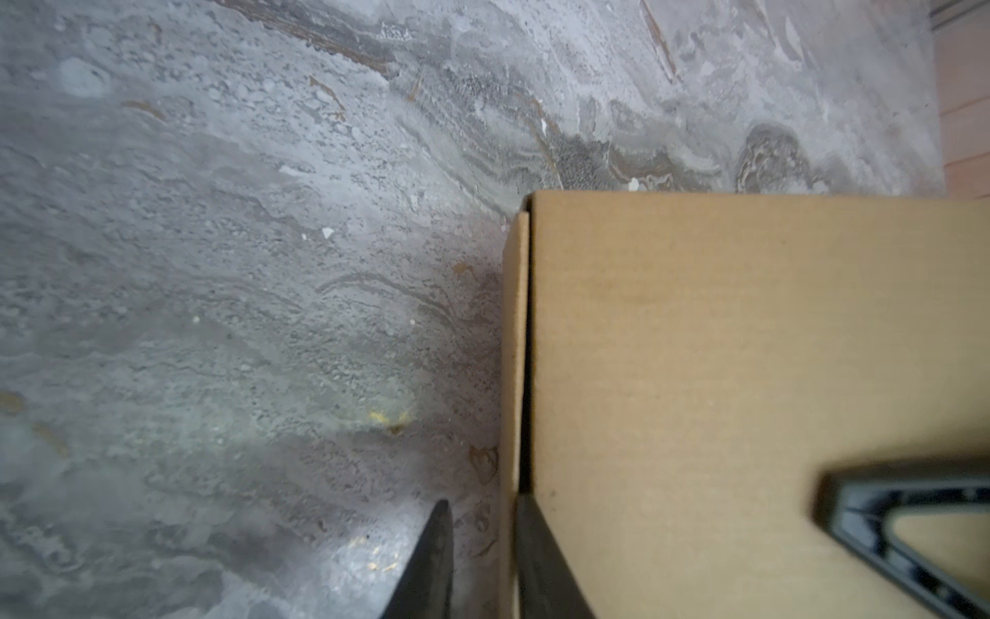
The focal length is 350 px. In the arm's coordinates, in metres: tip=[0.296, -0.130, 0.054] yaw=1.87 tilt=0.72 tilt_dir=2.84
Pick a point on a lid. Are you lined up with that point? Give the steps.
Lid: pixel (723, 348)
Where the gripper would land if it went straight down: (430, 474)
Offset right in the image: about 0.059 m
Offset up in the image: about 0.042 m
Image right, in the arm's axes = (cos(yaw), sin(yaw)) = (cos(1.87), sin(1.87)) = (-0.295, 0.956)
Image up, in the arm's axes = (-sin(yaw), cos(yaw)) = (-0.956, -0.295)
Move = offset right * image right + offset up * image up = 0.059 * (-0.295, 0.956) + 0.042 * (-0.956, -0.295) = (-0.058, 0.044) m
Target = tip + move = (0.296, -0.130) + (-0.058, 0.044) = (0.238, -0.086) m
Distance to move = sqrt((-0.058)^2 + 0.044^2) = 0.073 m
Lined up (within 0.02 m)? 0.073 >= 0.02, so no
